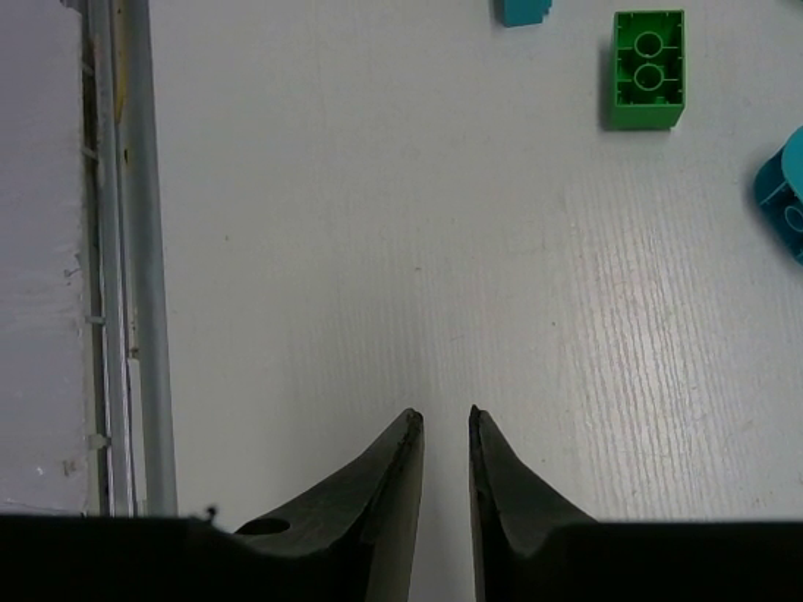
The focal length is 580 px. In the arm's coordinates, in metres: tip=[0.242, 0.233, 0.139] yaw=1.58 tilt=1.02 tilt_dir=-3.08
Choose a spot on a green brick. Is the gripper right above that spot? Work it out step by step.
Green brick: at (649, 65)
Spot straight below the gripper: (475, 430)
Offset right in the image: about 0.081 m
Offset up in the image: about 0.167 m
Image right, in the arm's axes = (cos(yaw), sin(yaw)) = (cos(1.58), sin(1.58)) = (-0.009, 1.000)
Image up, in the arm's axes = (-sin(yaw), cos(yaw)) = (-1.000, -0.009)
Move = offset right * image right + offset up * image up = 0.081 * (-0.009, 1.000) + 0.167 * (-1.000, -0.009) = (-0.168, 0.079) m
Target = tip + move = (0.242, 0.233) + (-0.168, 0.079) = (0.074, 0.312) m
Length of the move = sqrt((-0.168)^2 + 0.079^2) = 0.186 m
Lined up (within 0.02 m)? 0.186 >= 0.02, so no
